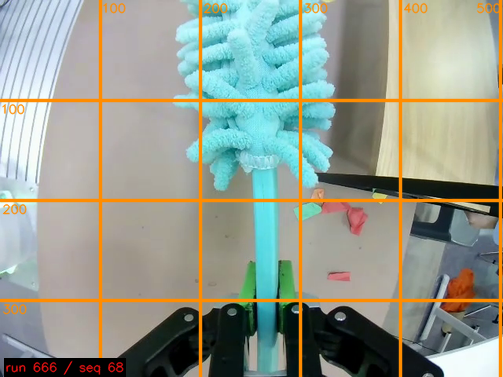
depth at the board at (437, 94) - 236 mm
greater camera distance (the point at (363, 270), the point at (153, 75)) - The point at (363, 270)
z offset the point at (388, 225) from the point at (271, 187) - 307 mm
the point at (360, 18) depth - 376 mm
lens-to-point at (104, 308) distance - 373 mm
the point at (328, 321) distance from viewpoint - 97 mm
